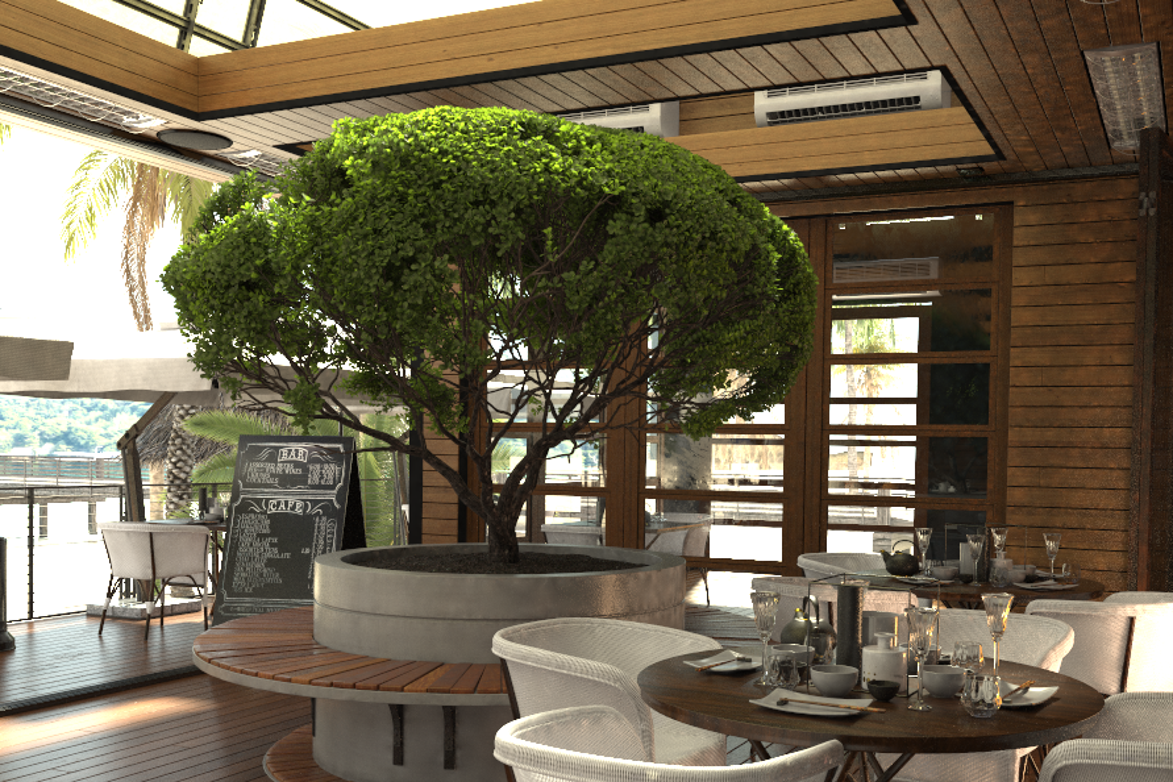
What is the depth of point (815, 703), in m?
2.633
